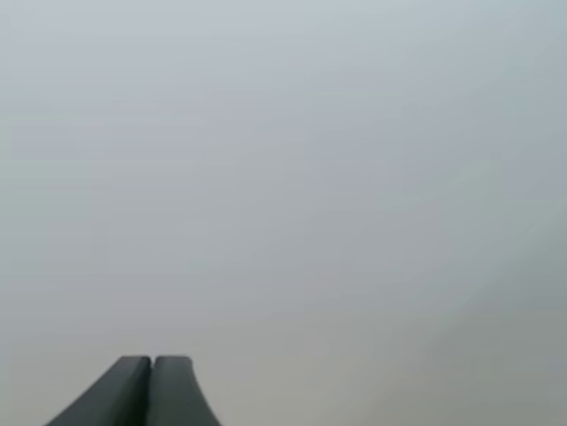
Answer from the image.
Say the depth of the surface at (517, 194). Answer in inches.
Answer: roughly 20.5 in
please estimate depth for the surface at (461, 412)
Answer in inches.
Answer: roughly 21.4 in
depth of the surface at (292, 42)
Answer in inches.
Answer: roughly 19.2 in
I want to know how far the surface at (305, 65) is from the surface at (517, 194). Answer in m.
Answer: roughly 0.207 m
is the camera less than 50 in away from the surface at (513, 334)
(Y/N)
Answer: Y
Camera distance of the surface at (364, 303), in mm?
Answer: roughly 524 mm
